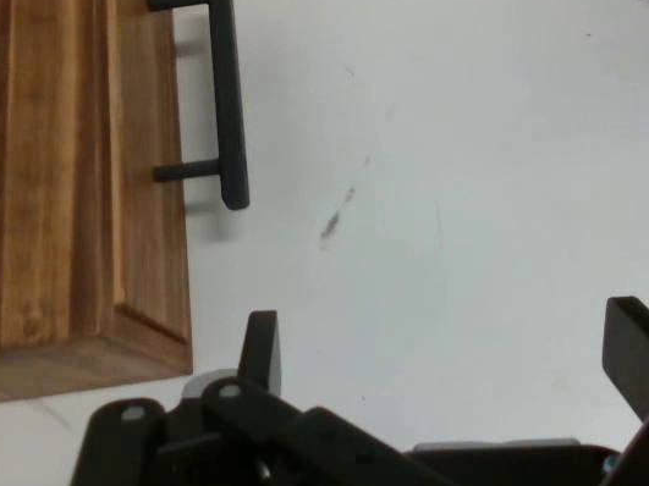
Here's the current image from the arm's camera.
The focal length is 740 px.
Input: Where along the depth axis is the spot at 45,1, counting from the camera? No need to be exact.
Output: 40 centimetres.
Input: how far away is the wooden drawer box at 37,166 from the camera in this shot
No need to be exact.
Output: 37 centimetres.
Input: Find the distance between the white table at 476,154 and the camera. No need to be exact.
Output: 49 centimetres.
